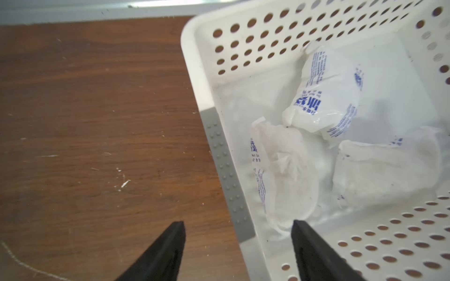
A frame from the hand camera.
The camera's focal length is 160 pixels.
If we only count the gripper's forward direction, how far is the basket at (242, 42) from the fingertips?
approx. 121 mm

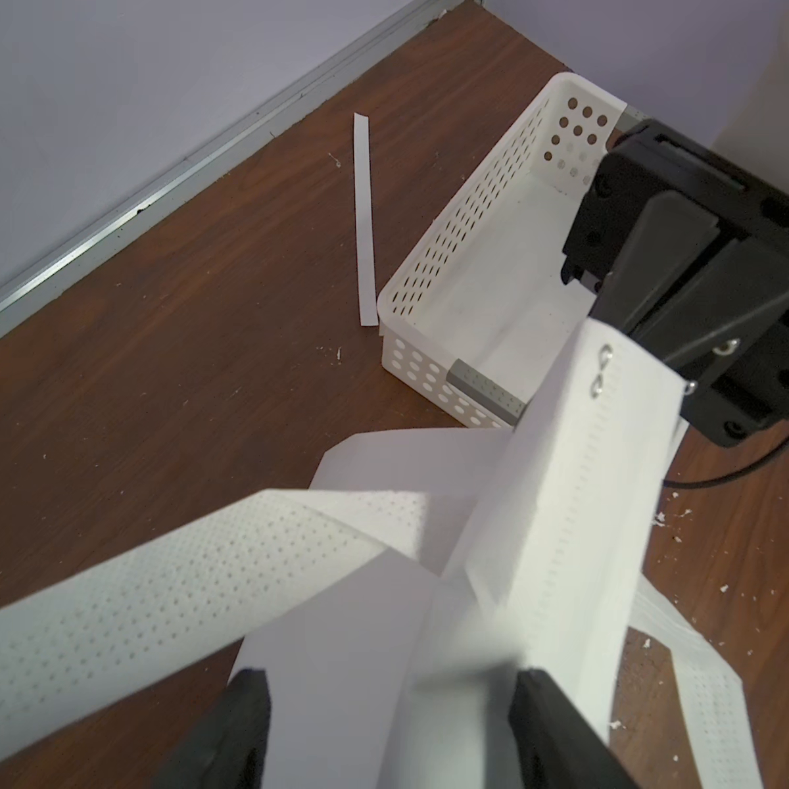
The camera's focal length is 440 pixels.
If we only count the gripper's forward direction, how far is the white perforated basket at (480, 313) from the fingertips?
approx. 330 mm

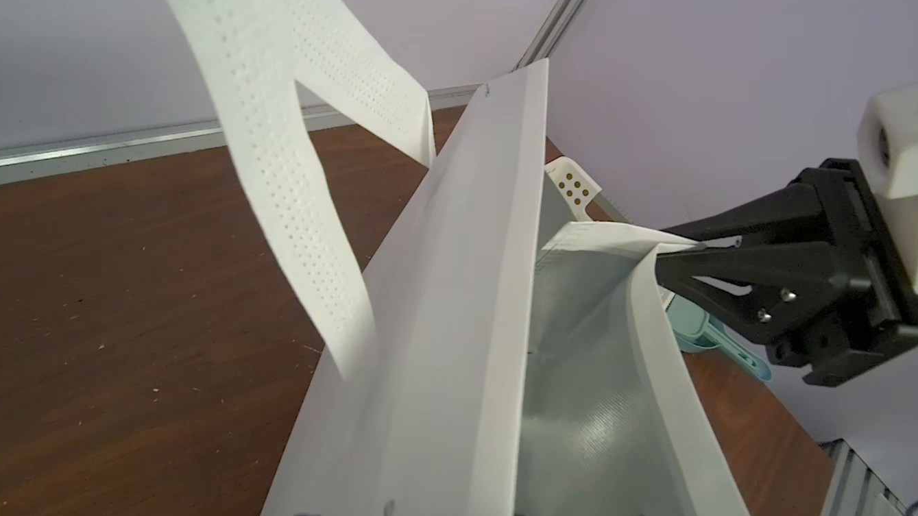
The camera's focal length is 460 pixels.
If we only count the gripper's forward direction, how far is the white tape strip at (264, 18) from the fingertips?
approx. 28 mm

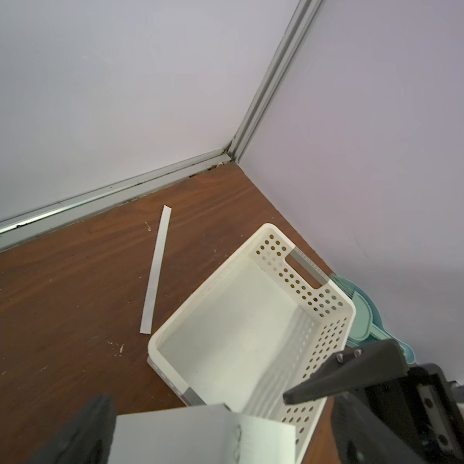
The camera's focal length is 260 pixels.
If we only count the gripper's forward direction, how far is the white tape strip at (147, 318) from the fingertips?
approx. 228 mm

